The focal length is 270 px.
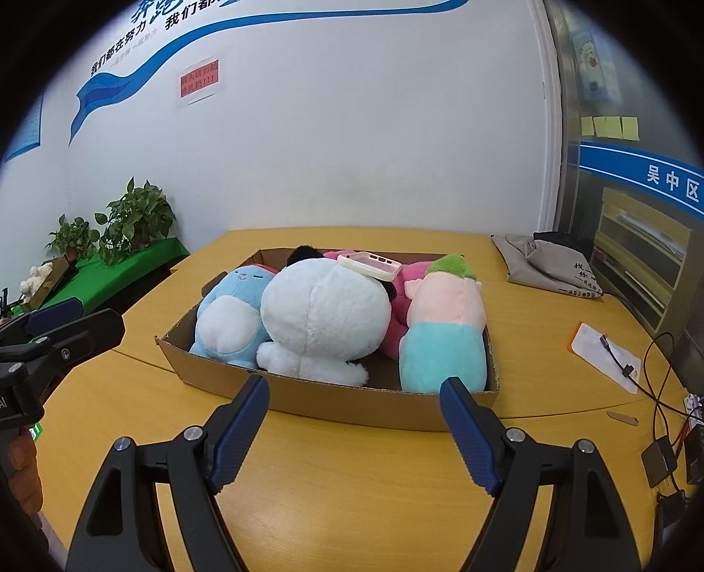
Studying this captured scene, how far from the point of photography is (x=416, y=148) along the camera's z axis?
31.99 inches

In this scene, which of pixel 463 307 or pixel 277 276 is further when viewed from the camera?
pixel 277 276

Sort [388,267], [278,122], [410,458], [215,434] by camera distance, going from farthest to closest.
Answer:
[278,122] > [388,267] > [410,458] > [215,434]

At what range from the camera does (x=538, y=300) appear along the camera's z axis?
528mm

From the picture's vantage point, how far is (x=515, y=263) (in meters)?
0.620

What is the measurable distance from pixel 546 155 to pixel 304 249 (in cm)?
98.6

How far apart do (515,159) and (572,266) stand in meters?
0.456

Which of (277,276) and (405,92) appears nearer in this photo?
(277,276)

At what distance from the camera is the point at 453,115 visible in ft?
2.367

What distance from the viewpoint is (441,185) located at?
0.868 metres

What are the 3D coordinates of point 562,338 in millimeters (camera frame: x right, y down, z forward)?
(409, 67, 411)

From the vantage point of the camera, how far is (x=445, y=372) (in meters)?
0.251

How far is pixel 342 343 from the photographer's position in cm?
29.1

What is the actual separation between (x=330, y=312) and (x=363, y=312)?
37 millimetres

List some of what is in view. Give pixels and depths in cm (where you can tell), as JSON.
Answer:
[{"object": "pink phone case", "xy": [370, 265], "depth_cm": 34.1}, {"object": "cable", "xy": [614, 358]}, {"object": "pink plush", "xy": [399, 298], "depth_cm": 39.1}, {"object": "grey cloth bag", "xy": [546, 263], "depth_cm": 58.1}]

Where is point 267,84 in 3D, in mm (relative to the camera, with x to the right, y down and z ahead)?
(-330, -838, 736)

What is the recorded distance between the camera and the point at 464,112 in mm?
704

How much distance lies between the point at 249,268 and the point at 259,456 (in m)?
0.271
